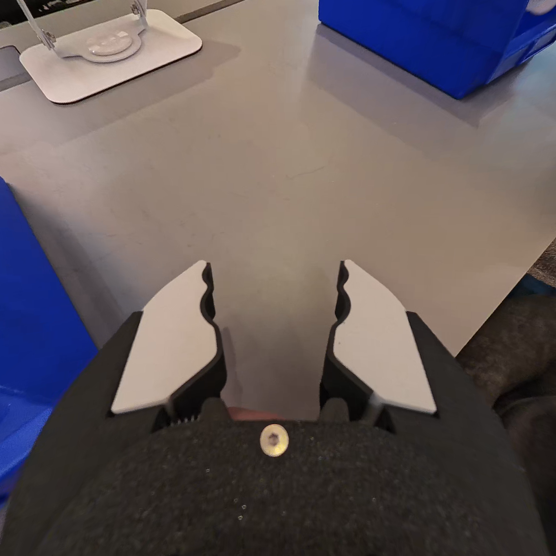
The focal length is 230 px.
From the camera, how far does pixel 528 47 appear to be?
25.6 cm

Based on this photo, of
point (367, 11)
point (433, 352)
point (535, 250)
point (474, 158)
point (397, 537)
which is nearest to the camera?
point (397, 537)

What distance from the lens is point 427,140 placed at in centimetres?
26.3

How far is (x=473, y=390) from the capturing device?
62 mm

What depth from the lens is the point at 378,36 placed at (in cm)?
31.6

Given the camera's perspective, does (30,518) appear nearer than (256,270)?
Yes

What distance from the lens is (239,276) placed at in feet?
0.654

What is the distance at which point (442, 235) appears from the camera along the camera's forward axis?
0.700 ft

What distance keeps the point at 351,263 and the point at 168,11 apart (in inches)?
22.39

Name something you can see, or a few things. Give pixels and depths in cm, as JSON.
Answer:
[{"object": "blue bin", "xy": [436, 42], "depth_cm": 27.1}, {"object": "grey table", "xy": [270, 150], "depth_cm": 26.0}]

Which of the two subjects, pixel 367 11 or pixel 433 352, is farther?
pixel 367 11

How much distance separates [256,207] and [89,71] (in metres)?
0.330

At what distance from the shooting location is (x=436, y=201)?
0.228 meters

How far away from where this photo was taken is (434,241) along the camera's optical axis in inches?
8.29

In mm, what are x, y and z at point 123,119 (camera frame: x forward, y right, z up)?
(284, -187, 192)

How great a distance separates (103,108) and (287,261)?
314 millimetres

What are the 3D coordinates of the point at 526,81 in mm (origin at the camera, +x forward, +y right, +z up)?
(303, 324, 255)

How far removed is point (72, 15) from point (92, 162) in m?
0.373
